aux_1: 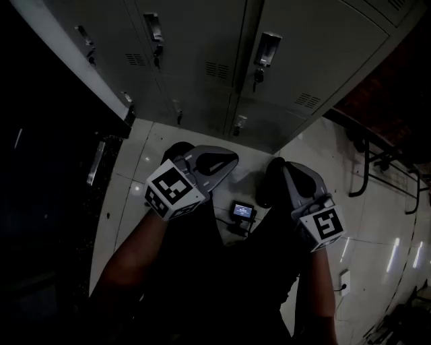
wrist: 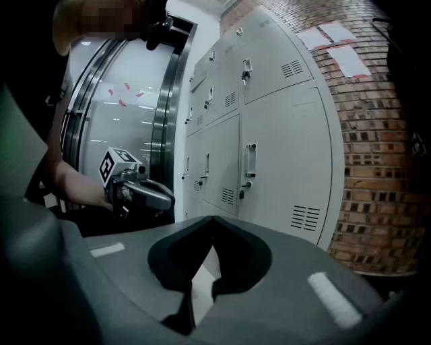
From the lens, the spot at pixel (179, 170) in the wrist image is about 84.5 cm away.
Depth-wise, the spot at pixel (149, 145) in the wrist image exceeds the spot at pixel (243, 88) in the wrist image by 42.3 cm.
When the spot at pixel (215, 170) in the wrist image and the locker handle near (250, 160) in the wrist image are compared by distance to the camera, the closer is the locker handle near (250, 160) in the wrist image.
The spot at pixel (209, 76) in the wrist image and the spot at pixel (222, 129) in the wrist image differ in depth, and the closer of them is the spot at pixel (222, 129) in the wrist image.
